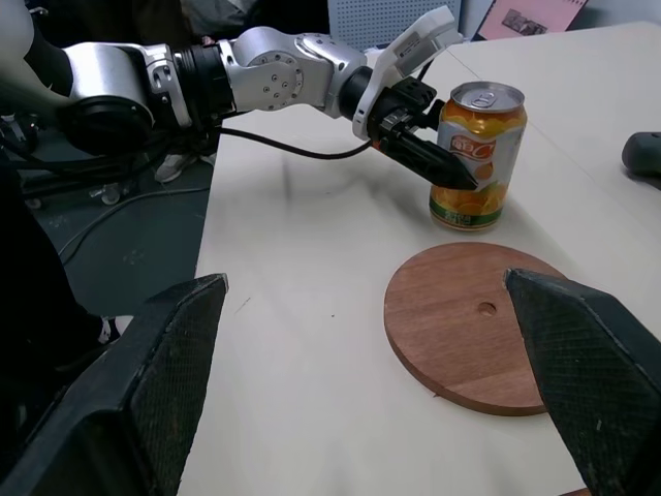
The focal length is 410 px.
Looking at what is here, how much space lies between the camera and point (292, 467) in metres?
0.221

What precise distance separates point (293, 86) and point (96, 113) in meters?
0.157

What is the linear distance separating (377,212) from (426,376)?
0.176 m

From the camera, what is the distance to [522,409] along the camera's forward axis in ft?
0.750

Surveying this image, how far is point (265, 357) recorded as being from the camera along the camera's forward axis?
27.4 centimetres

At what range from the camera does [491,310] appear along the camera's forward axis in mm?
279

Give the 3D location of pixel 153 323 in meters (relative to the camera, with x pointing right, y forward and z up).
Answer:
(-0.030, 0.071, -0.013)

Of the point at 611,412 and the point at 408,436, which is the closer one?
the point at 611,412

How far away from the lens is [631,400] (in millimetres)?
62

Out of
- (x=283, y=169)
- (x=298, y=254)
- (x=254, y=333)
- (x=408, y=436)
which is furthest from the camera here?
(x=283, y=169)

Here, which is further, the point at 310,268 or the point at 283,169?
the point at 283,169

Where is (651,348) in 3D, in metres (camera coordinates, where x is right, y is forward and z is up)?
(0.052, 0.065, -0.016)

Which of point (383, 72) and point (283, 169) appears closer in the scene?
point (383, 72)

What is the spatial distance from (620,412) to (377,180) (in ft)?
1.219

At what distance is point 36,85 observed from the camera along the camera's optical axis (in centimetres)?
26.6

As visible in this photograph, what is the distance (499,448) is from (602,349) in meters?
0.185

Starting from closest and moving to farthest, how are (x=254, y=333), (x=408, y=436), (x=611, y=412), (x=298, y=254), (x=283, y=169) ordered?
(x=611, y=412) < (x=408, y=436) < (x=254, y=333) < (x=298, y=254) < (x=283, y=169)

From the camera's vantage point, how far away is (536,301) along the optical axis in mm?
90

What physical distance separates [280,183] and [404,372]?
246mm

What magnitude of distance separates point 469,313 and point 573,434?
0.683ft

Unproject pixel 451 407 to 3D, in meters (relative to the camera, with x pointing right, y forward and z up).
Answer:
(0.075, 0.240, -0.094)

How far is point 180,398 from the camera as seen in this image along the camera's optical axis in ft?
0.239

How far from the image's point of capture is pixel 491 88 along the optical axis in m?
0.306
